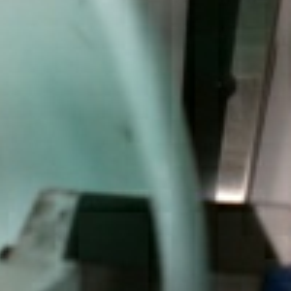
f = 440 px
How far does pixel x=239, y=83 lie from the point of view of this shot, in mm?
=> 152
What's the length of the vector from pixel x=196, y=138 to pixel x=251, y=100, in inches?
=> 1.0
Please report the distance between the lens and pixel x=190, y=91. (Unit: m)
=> 0.160
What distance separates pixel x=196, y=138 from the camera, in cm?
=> 16.8
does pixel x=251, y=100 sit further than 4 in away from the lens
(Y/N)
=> Y.
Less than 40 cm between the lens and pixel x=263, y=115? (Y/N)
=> Y.
